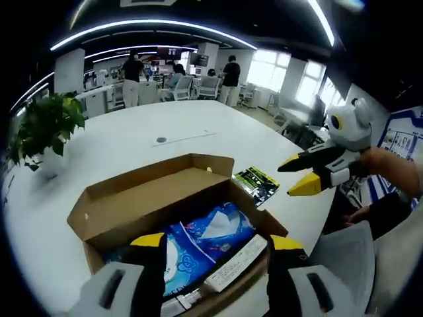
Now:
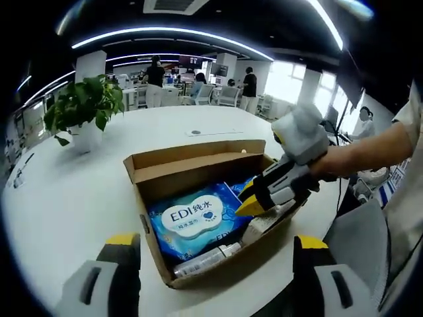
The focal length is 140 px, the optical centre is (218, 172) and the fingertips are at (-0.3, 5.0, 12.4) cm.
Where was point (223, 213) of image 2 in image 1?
[179, 262]
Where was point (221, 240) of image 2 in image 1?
[177, 294]
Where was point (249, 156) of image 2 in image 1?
[211, 185]
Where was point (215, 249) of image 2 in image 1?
[172, 299]
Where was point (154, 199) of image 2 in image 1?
[109, 247]
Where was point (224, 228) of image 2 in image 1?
[179, 281]
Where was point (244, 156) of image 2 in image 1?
[204, 188]
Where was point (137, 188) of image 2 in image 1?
[86, 245]
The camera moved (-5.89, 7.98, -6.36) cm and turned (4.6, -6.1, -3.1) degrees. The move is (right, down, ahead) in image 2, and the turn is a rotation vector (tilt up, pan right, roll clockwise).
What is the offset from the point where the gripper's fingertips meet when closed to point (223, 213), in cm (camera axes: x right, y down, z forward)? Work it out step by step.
Match in image 1: (179, 262)
Lens distortion: too large to triangulate
Estimated depth ≈ 23.3 cm
Right of the camera ≈ 0.9 cm
Down from the camera ≈ 7.0 cm
From the fingertips = (right, down, depth) - fingertips = (0.9, 7.0, 23.3) - (-0.3, 5.0, 12.4) = (1.2, 2.0, 10.9) cm
Would the fingertips close on that exact spot? no
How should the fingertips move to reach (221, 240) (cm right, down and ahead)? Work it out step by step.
Match in image 1: (177, 294)
Lens distortion: too large to triangulate
Estimated depth ≈ 19.6 cm
Right of the camera ≈ 0.5 cm
Down from the camera ≈ 10.5 cm
From the fingertips = (right, down, depth) - fingertips = (0.5, 10.5, 19.6) - (-0.3, 5.0, 12.4) = (0.8, 5.5, 7.2) cm
Would the fingertips close on that exact spot? no
